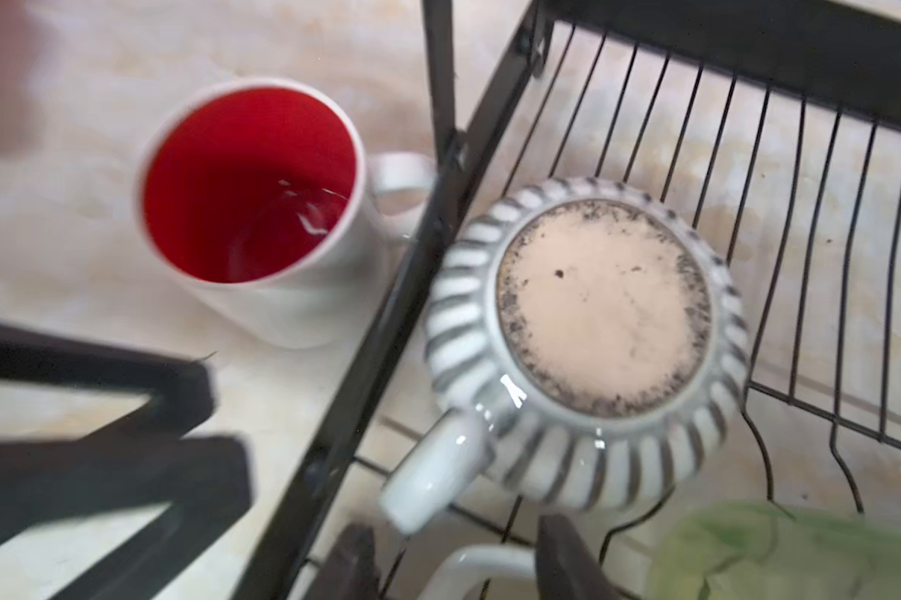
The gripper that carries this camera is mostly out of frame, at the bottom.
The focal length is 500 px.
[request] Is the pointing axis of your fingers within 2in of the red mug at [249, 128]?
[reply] No
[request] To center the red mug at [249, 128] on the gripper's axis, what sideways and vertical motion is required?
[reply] 88mm left, 46mm up
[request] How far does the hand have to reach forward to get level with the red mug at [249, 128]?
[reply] Approximately 156mm
